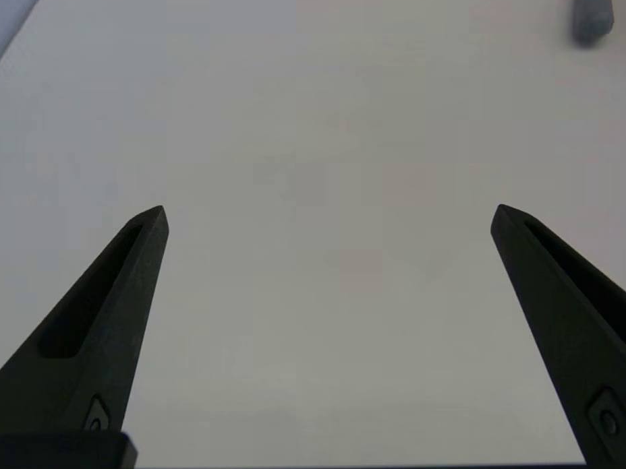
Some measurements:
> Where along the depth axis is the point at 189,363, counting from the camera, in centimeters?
The point at 189,363 sits about 21.8 cm away.
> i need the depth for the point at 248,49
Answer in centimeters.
Looks like 35.7 cm.
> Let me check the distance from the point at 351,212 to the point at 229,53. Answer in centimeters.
I'd say 19.0 cm.
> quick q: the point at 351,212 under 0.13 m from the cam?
Nope.
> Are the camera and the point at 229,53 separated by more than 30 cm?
Yep.
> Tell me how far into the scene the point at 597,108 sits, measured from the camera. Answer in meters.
The depth is 0.293 m.
